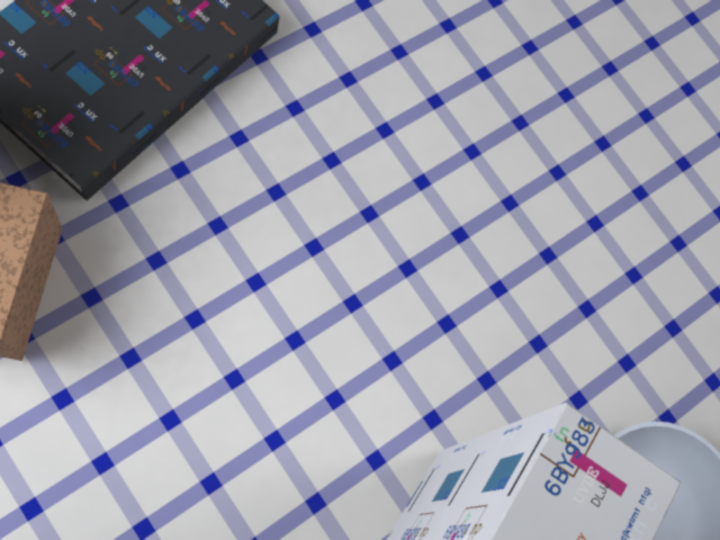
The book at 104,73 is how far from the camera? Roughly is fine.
about 59 cm

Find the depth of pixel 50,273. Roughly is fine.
about 57 cm

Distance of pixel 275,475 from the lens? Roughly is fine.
about 56 cm

